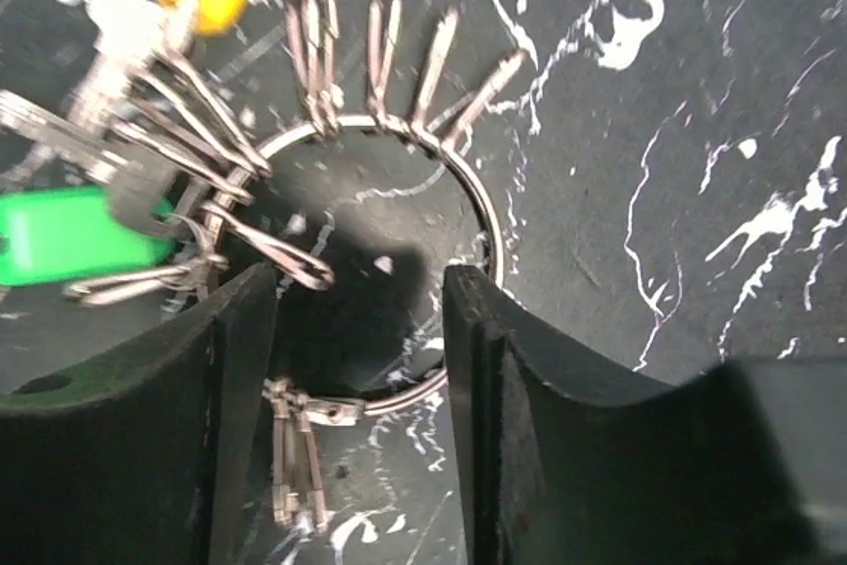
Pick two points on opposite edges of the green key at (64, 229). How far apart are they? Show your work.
Actual span ≈ 2.2 cm
Edges: (60, 189), (70, 278)
Apparent span = √((70 − 60)² + (278 − 189)²) = 90 px
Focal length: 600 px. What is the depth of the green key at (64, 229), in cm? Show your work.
Depth = focal length × actual span ÷ apparent span = 600 × 2.2 ÷ 90 = 14.7 cm
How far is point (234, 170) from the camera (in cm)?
15.5
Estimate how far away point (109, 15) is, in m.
0.148
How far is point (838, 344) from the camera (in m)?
0.202
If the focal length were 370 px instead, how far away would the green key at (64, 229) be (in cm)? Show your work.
Depth = focal length × actual span ÷ apparent span = 370 × 2.2 ÷ 90 = 9.0 cm
